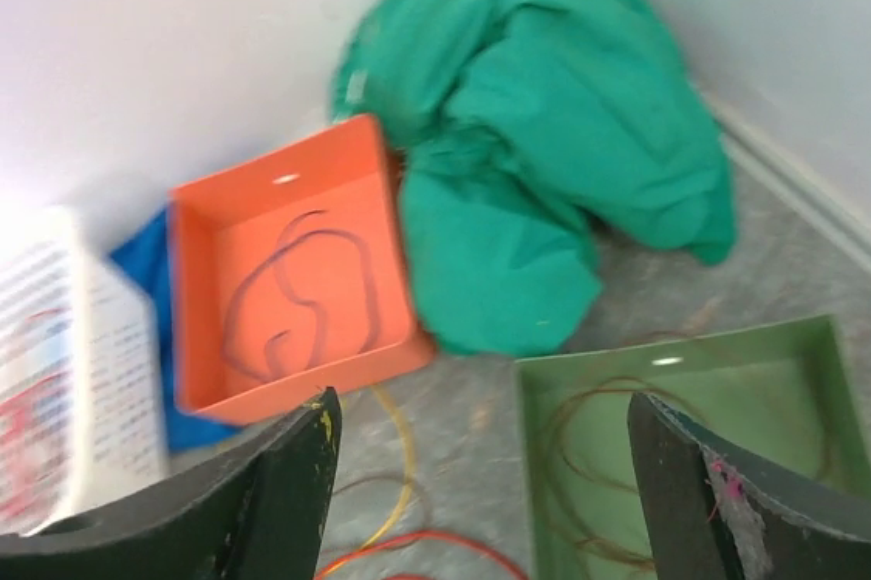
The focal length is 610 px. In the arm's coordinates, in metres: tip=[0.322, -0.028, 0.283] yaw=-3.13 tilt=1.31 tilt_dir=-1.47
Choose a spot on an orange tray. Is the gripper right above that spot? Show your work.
Orange tray: pixel (290, 293)
Going straight down, the gripper lands at: (625, 526)
Gap right in the picture ≈ -0.260 m
Gap up in the picture ≈ 0.197 m
Picture right, in the arm's axes = (cos(yaw), sin(yaw)) = (cos(-3.13), sin(-3.13)) = (-1.000, -0.012)
Picture up, in the arm's axes = (-sin(yaw), cos(yaw)) = (0.012, -1.000)
Move = gap right × picture right + gap up × picture up = -0.260 × (-1.000, -0.012) + 0.197 × (0.012, -1.000) = (0.262, -0.194) m
Target = tip + move = (0.322, -0.028) + (0.262, -0.194) = (0.584, -0.222) m
Length of the move = √(0.262² + (-0.194)²) = 0.326 m
Lined up (within 0.02 m)? 0.326 ≥ 0.02, so no
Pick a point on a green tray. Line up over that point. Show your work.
Green tray: pixel (768, 385)
Going straight down, the gripper lands at: (625, 526)
Gap right in the picture ≈ 0.098 m
Gap up in the picture ≈ 0.082 m
Picture right, in the arm's axes = (cos(yaw), sin(yaw)) = (cos(-3.13), sin(-3.13)) = (-1.000, -0.012)
Picture up, in the arm's axes = (-sin(yaw), cos(yaw)) = (0.012, -1.000)
Move = gap right × picture right + gap up × picture up = 0.098 × (-1.000, -0.012) + 0.082 × (0.012, -1.000) = (-0.097, -0.083) m
Target = tip + move = (0.322, -0.028) + (-0.097, -0.083) = (0.225, -0.111) m
Length of the move = √((-0.097)² + (-0.083)²) = 0.128 m
Lined up before the move (within 0.02 m)? 0.128 ≥ 0.02, so no
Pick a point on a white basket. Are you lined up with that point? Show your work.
White basket: pixel (81, 399)
Going straight down, the gripper lands at: (625, 526)
Gap right in the picture ≈ -0.319 m
Gap up in the picture ≈ 0.075 m
Picture right, in the arm's axes = (cos(yaw), sin(yaw)) = (cos(-3.13), sin(-3.13)) = (-1.000, -0.012)
Picture up, in the arm's axes = (-sin(yaw), cos(yaw)) = (0.012, -1.000)
Move = gap right × picture right + gap up × picture up = -0.319 × (-1.000, -0.012) + 0.075 × (0.012, -1.000) = (0.320, -0.071) m
Target = tip + move = (0.322, -0.028) + (0.320, -0.071) = (0.642, -0.099) m
Length of the move = √(0.320² + (-0.071)²) = 0.328 m
Lined up (within 0.02 m)? 0.328 ≥ 0.02, so no
